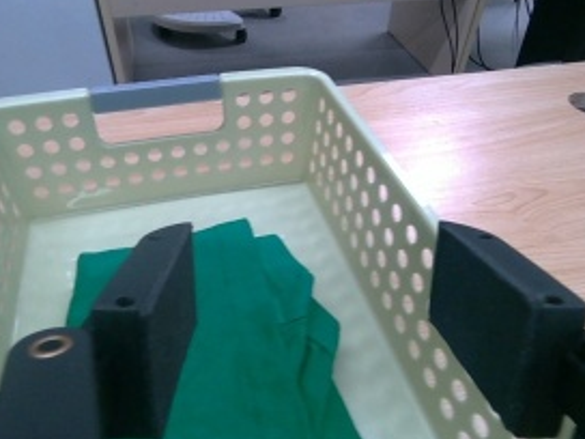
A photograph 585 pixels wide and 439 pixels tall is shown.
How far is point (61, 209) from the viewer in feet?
0.972

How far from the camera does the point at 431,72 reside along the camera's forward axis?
5.870 ft

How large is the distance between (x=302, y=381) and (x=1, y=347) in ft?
0.485

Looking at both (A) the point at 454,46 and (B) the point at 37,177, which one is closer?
(B) the point at 37,177

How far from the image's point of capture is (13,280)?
0.816 ft

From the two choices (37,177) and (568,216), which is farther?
(568,216)

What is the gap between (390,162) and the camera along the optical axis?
227 millimetres

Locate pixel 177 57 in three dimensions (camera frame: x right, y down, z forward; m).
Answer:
(-0.452, -0.636, 1.809)

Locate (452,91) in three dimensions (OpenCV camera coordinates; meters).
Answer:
(0.154, -0.124, 0.463)

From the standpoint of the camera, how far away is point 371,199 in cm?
24.5

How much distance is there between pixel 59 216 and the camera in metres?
0.297

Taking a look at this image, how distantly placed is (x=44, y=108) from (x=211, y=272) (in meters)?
0.135

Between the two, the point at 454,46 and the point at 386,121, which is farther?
the point at 454,46

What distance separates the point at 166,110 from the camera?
408mm

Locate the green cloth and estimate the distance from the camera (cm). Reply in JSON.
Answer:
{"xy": [261, 369], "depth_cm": 21.5}

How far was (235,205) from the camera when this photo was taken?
0.318 m

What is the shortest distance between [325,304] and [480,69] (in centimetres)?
173.9

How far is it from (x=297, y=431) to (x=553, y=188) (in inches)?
10.76

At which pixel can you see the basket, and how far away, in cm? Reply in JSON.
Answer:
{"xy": [11, 156], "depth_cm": 26.5}
